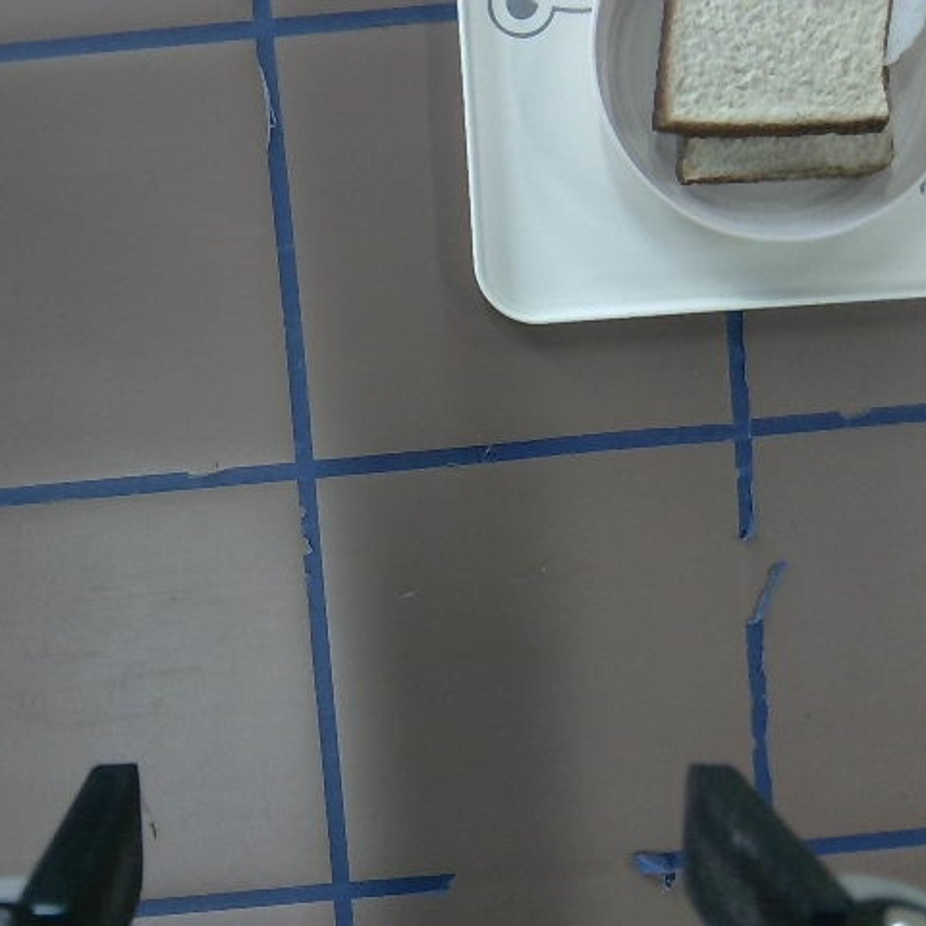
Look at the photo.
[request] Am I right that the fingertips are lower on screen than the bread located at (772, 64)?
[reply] Yes.
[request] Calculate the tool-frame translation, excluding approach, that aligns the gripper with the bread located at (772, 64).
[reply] Right by 20.0 cm; up by 22.3 cm.
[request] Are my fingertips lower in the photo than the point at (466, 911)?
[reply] No.
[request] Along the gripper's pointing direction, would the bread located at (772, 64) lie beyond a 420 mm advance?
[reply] No.
